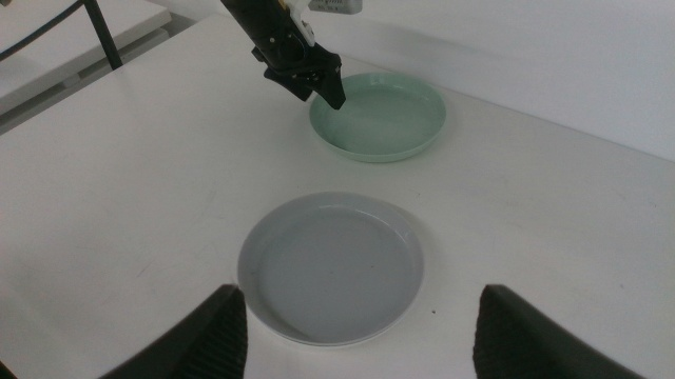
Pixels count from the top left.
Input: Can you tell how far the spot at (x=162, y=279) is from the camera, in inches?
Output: 19.4 inches
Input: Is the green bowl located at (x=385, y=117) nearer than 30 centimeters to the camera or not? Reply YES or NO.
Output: NO
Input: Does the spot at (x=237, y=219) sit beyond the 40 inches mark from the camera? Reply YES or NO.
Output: NO
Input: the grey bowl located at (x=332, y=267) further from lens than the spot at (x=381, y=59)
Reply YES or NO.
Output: NO
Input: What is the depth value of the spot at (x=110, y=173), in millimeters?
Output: 609 millimeters
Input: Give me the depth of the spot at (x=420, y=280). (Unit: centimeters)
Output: 45.8 centimeters
